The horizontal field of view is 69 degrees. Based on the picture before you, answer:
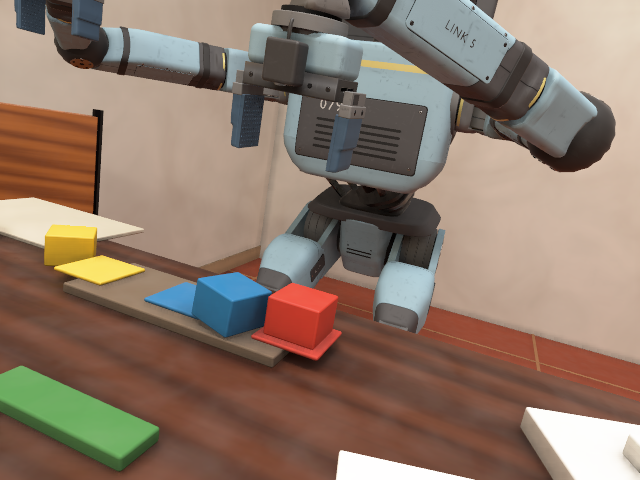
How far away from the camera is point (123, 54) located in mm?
987

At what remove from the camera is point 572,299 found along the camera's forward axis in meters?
2.56

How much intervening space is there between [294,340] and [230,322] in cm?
5.3

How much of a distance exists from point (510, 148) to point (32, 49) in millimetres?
2234

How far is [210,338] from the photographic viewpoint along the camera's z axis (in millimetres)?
377

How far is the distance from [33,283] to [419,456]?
376 mm

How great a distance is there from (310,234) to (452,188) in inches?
60.92

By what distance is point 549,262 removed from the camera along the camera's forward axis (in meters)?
2.58

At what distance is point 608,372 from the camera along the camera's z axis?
2332 millimetres

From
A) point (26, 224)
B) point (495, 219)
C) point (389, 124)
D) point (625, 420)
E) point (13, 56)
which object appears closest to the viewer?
point (625, 420)

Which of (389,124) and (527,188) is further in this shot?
(527,188)

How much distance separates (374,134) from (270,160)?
6.969 feet

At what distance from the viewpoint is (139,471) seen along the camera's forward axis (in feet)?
0.79

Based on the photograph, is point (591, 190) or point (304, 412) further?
point (591, 190)

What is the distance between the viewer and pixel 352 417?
31.6cm

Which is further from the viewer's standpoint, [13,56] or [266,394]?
[13,56]

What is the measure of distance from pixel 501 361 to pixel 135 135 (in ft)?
6.00

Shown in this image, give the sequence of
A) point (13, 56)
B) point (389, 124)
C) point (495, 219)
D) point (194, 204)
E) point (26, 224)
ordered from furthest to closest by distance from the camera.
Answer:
point (495, 219)
point (194, 204)
point (13, 56)
point (389, 124)
point (26, 224)

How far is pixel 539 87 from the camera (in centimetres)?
49.5

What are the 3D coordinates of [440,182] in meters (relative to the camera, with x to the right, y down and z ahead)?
(0.703, -0.336, 2.720)

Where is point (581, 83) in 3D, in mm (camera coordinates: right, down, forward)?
(1339, -801, 2386)

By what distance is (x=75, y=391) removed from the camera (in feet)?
0.92

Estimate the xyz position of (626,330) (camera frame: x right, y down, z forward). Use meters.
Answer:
(1.640, 0.484, 2.493)
